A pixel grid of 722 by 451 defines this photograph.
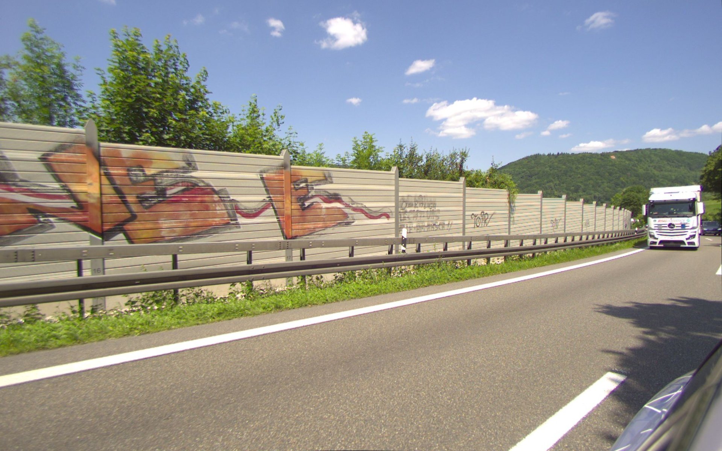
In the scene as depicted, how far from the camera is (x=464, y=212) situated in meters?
14.7

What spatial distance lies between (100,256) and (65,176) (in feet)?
6.29

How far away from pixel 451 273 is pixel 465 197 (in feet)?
16.2

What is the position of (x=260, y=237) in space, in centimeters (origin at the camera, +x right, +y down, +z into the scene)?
(-228, 38, 893)

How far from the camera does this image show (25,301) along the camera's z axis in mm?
4946

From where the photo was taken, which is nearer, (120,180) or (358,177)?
(120,180)

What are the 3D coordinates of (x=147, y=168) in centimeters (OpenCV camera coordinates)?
(-408, -99, 730)

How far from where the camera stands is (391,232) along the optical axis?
39.0ft

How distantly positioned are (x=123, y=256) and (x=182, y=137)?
174 inches

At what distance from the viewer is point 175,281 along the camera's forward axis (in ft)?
20.3

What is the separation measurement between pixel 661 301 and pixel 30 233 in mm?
11547

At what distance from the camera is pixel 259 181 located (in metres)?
8.86

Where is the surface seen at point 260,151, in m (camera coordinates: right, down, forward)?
(-2.79, -1.94, 10.82)

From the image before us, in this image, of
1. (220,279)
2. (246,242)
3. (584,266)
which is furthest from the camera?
(584,266)

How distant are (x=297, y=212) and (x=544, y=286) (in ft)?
21.3

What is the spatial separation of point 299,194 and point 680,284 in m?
9.80

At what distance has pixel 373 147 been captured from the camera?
15.4 metres

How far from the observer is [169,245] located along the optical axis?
6.27 m

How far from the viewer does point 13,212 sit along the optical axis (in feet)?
20.0

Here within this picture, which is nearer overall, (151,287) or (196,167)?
(151,287)

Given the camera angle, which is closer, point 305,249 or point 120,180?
point 120,180

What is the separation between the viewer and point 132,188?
7153 mm

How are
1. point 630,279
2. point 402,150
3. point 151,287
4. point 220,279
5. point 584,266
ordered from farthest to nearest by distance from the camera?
point 402,150 → point 584,266 → point 630,279 → point 220,279 → point 151,287
